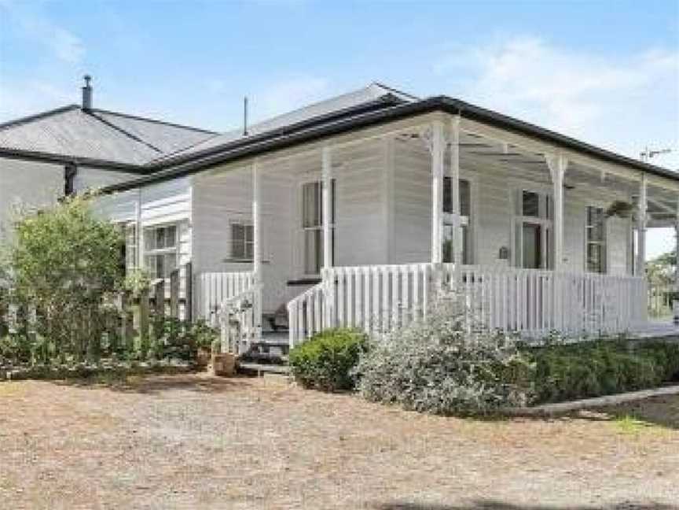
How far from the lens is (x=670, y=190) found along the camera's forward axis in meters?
17.3

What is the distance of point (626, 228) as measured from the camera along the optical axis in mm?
21203

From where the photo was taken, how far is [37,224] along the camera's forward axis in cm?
1223

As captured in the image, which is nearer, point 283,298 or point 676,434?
point 676,434

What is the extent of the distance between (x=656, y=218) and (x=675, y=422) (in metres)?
14.6

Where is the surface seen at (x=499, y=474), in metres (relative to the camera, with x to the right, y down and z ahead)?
(1.33, 1.82, 6.80)

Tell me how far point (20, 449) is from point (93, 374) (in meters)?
5.34

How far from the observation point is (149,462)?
6855 millimetres

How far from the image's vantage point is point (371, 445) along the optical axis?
7848 millimetres

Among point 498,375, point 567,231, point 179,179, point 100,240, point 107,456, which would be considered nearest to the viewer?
point 107,456

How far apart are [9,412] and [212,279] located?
5.74m

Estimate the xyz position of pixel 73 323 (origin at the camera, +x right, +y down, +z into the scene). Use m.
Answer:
(-4.22, 1.09, 12.96)

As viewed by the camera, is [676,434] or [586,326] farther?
[586,326]

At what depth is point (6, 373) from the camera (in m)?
11.9

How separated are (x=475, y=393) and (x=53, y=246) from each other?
6679mm

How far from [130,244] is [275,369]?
6336 mm

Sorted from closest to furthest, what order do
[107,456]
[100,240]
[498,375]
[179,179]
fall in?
[107,456] < [498,375] < [100,240] < [179,179]

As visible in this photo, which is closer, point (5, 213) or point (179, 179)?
point (179, 179)

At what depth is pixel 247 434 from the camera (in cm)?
818

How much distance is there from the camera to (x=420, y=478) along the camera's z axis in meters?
6.59

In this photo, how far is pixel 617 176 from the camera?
15266 mm

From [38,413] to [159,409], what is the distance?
1307 mm

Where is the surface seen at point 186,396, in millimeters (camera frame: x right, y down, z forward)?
(-1946, 1796, 10391)
